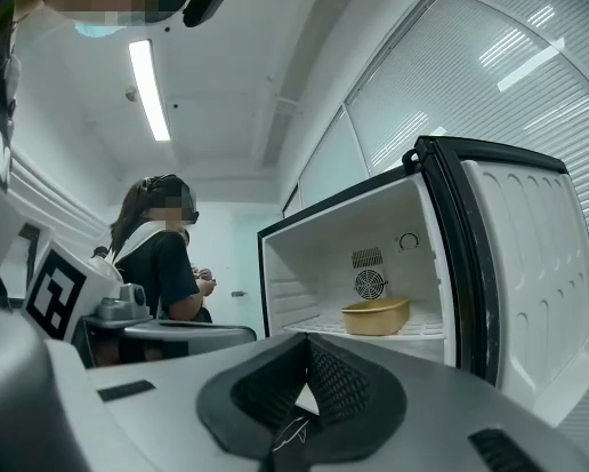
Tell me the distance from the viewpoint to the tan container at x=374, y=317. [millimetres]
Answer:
Its depth is about 250 mm.
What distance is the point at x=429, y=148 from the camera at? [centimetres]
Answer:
Somewhere near 16.1 cm.
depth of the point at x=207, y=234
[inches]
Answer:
I'd say 101.4 in.
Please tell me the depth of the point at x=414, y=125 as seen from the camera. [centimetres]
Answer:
Around 65.1 cm.
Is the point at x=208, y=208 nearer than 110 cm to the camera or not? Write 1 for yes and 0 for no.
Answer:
0
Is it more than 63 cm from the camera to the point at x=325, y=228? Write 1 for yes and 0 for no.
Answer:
0
